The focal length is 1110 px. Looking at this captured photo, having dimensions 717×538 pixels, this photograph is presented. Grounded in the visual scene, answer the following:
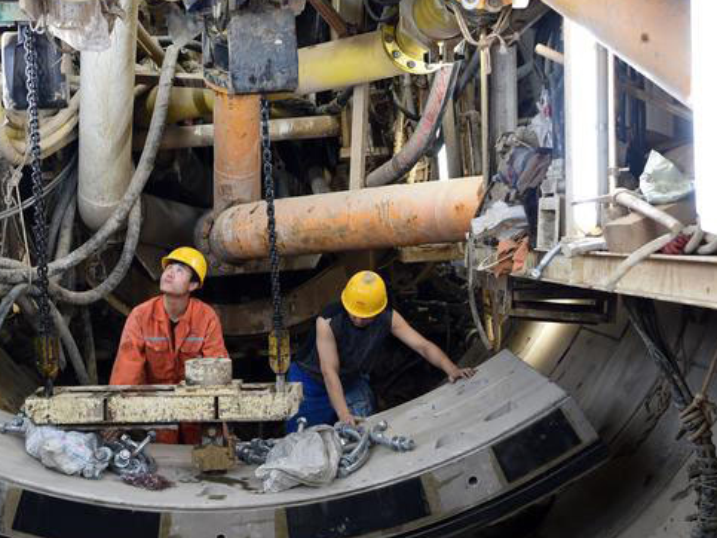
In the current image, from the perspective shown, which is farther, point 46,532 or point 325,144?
point 325,144

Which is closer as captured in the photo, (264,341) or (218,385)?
(218,385)

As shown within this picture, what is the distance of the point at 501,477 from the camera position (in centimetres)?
470

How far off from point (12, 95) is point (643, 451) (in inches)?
133

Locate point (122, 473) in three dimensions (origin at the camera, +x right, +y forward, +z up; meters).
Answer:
(-1.05, 4.89, -0.90)

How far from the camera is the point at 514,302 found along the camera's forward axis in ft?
18.5

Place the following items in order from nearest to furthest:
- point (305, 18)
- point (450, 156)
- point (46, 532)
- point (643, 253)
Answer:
point (643, 253)
point (46, 532)
point (450, 156)
point (305, 18)

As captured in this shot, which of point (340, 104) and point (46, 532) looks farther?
point (340, 104)

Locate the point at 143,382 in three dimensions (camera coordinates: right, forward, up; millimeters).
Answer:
(-1184, 6057, -626)

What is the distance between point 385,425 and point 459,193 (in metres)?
1.38

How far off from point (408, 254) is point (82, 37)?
3.42 meters

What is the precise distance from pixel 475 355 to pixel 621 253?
17.1 ft

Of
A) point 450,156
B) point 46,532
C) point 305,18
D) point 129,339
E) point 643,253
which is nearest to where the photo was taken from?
point 643,253

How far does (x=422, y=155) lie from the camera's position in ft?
22.8

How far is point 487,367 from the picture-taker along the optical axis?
18.2 ft

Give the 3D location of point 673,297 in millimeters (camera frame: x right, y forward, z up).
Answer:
(839, 3073, -75)

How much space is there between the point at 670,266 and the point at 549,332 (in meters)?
4.28

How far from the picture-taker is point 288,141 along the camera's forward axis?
9.02 meters

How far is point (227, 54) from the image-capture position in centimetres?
492

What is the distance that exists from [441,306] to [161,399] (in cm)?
611

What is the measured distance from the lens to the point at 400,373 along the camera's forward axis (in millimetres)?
9334

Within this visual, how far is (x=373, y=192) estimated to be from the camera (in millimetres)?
6503

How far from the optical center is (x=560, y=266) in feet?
14.3
